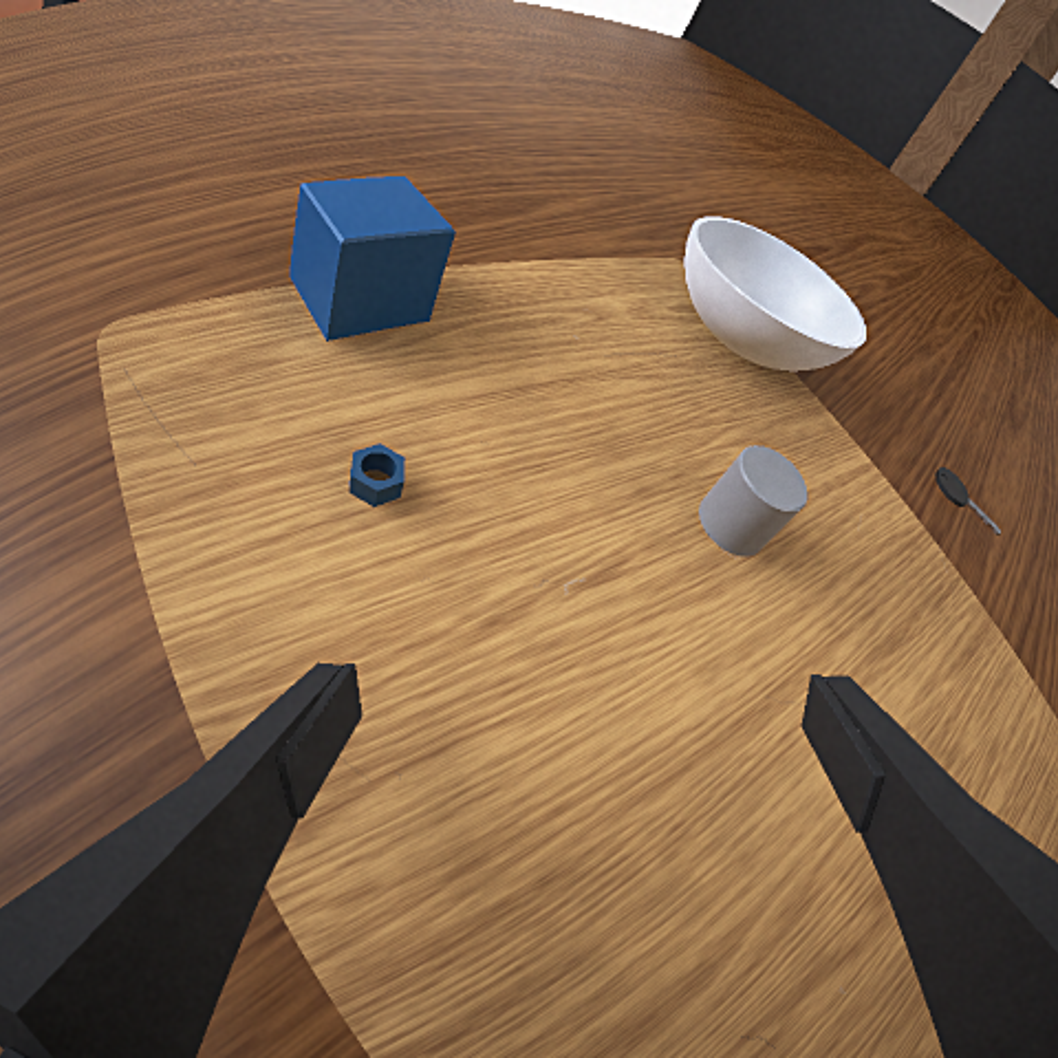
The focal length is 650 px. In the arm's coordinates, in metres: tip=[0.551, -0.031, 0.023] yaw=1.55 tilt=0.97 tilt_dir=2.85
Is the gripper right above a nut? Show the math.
Nut: at (380, 463)
Where the gripper would land if lowered straight down: (518, 760)
Error right in the image ≈ -0.053 m
Error up in the image ≈ 0.083 m
Image right, in the arm's axes = (cos(yaw), sin(yaw)) = (cos(1.55), sin(1.55)) = (0.021, 1.000)
Image up, in the arm's axes = (-sin(yaw), cos(yaw)) = (-1.000, 0.021)
Move = error right × image right + error up × image up = -0.053 × (0.021, 1.000) + 0.083 × (-1.000, 0.021) = (-0.084, -0.051) m
Target = tip + move = (0.551, -0.031) + (-0.084, -0.051) = (0.467, -0.082) m
Length of the move = √((-0.084)² + (-0.051)²) = 0.098 m
Lined up (within 0.02 m)? 0.098 ≥ 0.02, so no
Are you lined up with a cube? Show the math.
Cube: at (366, 254)
Where the gripper would land if lowered straight down: (518, 760)
Error right in the image ≈ -0.078 m
Error up in the image ≈ 0.142 m
Image right, in the arm's axes = (cos(yaw), sin(yaw)) = (cos(1.55), sin(1.55)) = (0.021, 1.000)
Image up, in the arm's axes = (-sin(yaw), cos(yaw)) = (-1.000, 0.021)
Move = error right × image right + error up × image up = -0.078 × (0.021, 1.000) + 0.142 × (-1.000, 0.021) = (-0.144, -0.075) m
Target = tip + move = (0.551, -0.031) + (-0.144, -0.075) = (0.407, -0.106) m
Length of the move = √((-0.144)² + (-0.075)²) = 0.162 m
Lined up (within 0.02 m)? 0.162 ≥ 0.02, so no
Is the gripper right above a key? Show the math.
Key: at (959, 494)
Where the gripper would land if lowered straight down: (518, 760)
Error right in the image ≈ 0.251 m
Error up in the image ≈ 0.175 m
Image right, in the arm's axes = (cos(yaw), sin(yaw)) = (cos(1.55), sin(1.55)) = (0.021, 1.000)
Image up, in the arm's axes = (-sin(yaw), cos(yaw)) = (-1.000, 0.021)
Move = error right × image right + error up × image up = 0.251 × (0.021, 1.000) + 0.175 × (-1.000, 0.021) = (-0.170, 0.255) m
Target = tip + move = (0.551, -0.031) + (-0.170, 0.255) = (0.381, 0.224) m
Length of the move = √((-0.170)² + 0.255²) = 0.306 m
Lined up (within 0.02 m)? 0.306 ≥ 0.02, so no
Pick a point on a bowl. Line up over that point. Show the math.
Bowl: at (776, 289)
Where the gripper would land if lowered straight down: (518, 760)
Error right in the image ≈ 0.126 m
Error up in the image ≈ 0.277 m
Image right, in the arm's axes = (cos(yaw), sin(yaw)) = (cos(1.55), sin(1.55)) = (0.021, 1.000)
Image up, in the arm's axes = (-sin(yaw), cos(yaw)) = (-1.000, 0.021)
Move = error right × image right + error up × image up = 0.126 × (0.021, 1.000) + 0.277 × (-1.000, 0.021) = (-0.274, 0.132) m
Target = tip + move = (0.551, -0.031) + (-0.274, 0.132) = (0.277, 0.101) m
Length of the move = √((-0.274)² + 0.132²) = 0.304 m
Lined up before moving (within 0.02 m)? 0.304 ≥ 0.02, so no
